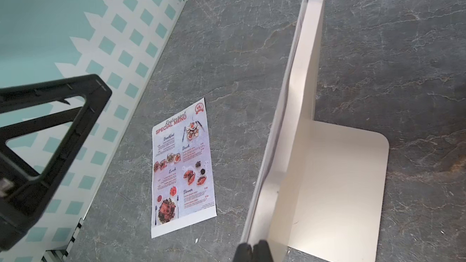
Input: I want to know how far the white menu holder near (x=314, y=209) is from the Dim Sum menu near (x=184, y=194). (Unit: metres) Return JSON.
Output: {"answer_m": 0.225}
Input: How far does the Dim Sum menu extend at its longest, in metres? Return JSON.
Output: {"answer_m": 0.206}
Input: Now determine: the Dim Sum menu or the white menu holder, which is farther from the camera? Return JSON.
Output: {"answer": "Dim Sum menu"}
